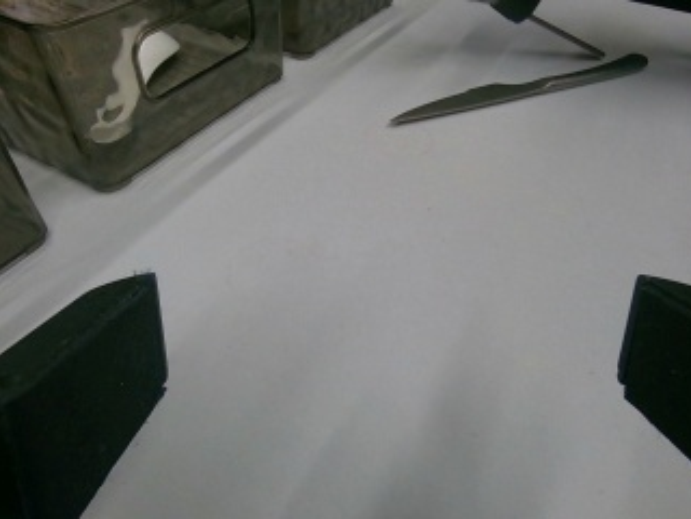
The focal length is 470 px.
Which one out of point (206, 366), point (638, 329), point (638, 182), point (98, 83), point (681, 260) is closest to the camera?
point (638, 329)

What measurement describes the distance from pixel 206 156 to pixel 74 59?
79 millimetres

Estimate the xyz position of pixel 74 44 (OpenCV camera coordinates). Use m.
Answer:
(-0.103, -0.082, 0.178)

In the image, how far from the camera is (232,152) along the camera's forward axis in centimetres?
25.5

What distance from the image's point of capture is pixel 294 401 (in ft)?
0.526

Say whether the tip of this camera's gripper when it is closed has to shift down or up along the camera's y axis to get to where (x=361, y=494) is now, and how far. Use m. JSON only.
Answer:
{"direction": "down", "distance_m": 0.063}

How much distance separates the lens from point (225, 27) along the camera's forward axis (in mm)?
264

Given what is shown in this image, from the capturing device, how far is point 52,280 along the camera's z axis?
190 millimetres

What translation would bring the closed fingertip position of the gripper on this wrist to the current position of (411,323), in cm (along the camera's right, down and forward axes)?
(1.5, 1.7, 7.1)

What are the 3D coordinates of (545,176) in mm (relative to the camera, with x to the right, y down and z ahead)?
(110, -46, 255)

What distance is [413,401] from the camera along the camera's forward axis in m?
0.162

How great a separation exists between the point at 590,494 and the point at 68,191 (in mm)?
249

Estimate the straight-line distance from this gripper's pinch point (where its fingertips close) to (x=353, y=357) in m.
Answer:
0.066

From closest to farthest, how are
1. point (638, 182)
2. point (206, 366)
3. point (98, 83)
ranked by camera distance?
point (206, 366), point (98, 83), point (638, 182)

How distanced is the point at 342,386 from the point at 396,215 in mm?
94

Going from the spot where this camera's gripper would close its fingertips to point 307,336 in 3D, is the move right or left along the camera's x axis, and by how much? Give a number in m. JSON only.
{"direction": "left", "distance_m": 0.025}

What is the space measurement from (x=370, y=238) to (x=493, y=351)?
0.241 feet

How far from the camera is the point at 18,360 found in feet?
0.204

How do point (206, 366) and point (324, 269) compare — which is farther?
point (324, 269)

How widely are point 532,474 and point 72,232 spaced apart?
0.206 m

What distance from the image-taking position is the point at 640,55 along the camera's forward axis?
36.0 centimetres

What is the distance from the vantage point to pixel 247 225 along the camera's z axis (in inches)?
8.53

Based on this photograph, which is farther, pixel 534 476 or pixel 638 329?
pixel 534 476

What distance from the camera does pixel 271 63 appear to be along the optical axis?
29.2 centimetres

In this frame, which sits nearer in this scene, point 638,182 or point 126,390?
point 126,390

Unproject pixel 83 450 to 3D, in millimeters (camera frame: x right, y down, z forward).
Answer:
(-38, 28, 67)

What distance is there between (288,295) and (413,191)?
0.091 metres
